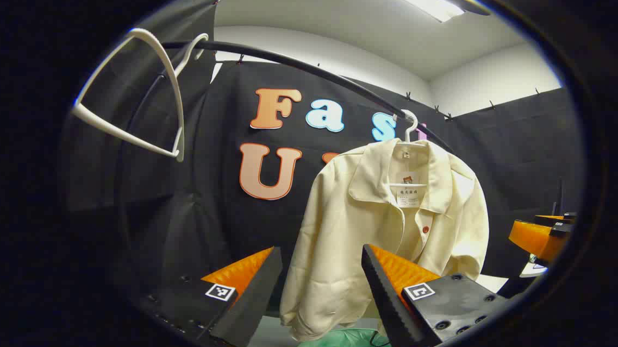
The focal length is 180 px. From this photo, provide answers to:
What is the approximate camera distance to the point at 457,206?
0.273 m

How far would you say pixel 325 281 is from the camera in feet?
1.060

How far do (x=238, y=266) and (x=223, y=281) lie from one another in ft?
0.078

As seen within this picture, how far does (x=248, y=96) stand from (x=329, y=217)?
948 millimetres

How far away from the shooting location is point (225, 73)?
2.953 feet

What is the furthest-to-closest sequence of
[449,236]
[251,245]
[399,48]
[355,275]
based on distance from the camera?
[399,48]
[251,245]
[355,275]
[449,236]

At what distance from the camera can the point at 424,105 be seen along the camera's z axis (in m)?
1.118

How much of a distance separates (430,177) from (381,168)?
0.110m

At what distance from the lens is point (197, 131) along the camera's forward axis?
83.5cm

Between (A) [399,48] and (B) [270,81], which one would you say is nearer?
(B) [270,81]

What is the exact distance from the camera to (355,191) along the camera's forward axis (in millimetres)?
344

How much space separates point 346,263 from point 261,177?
2.181 ft

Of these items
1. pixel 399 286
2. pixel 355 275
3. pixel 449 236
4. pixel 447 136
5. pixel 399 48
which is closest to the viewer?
pixel 399 286

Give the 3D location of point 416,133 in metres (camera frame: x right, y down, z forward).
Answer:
(0.760, -0.324, 1.034)

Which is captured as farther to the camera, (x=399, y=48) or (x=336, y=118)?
(x=399, y=48)

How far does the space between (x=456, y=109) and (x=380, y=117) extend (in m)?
1.579

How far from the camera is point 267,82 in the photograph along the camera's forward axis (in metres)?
0.948

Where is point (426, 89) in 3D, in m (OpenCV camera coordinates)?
(1.680, -1.379, 1.807)

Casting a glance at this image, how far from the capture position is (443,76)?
1.631 metres

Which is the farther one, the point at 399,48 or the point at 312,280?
the point at 399,48

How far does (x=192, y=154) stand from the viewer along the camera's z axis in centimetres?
81.5

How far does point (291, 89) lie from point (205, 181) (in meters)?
0.798

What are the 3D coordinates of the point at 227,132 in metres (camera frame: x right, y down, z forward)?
(-0.468, -0.258, 0.890)
